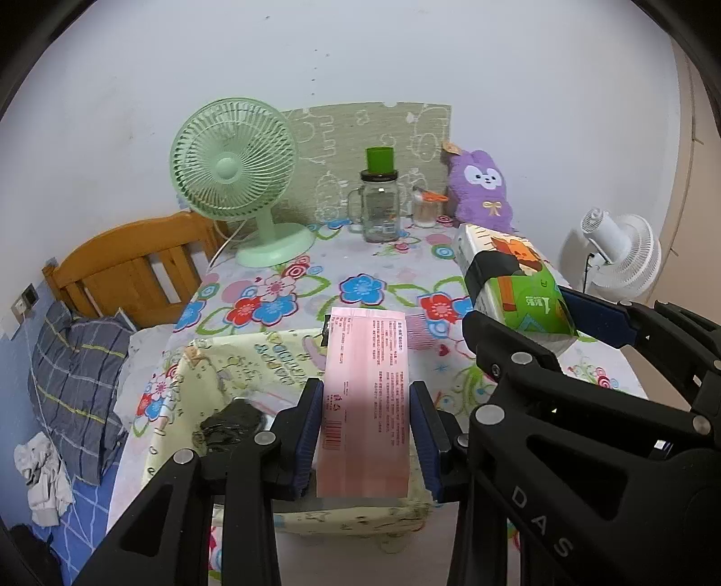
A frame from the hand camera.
The depth at the flat pink pack at (367, 343) is 13 cm.
The range from the camera to the green lid at (381, 160) is 45 cm.
Relative to the camera, the small jar at (426, 210) sits at a depth of 57 cm.
Between the green desk fan at (235, 180) and the wooden headboard at (126, 266), the one that lies farther from the camera is the wooden headboard.
The range from the camera to the point at (314, 425) is 9 cm.
